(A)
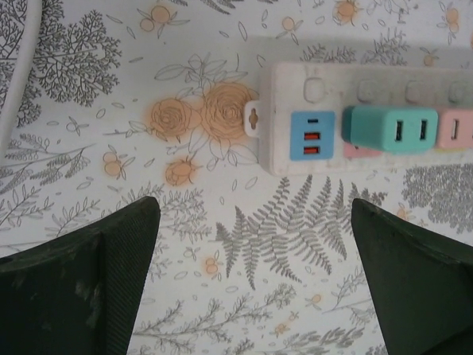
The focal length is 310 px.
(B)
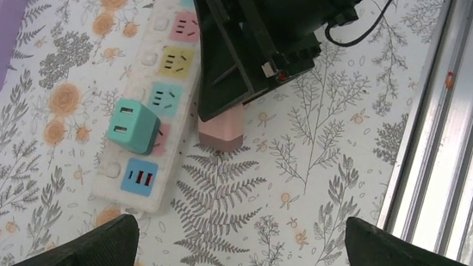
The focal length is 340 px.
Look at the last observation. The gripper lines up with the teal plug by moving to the left.
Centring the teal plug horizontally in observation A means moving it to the left.
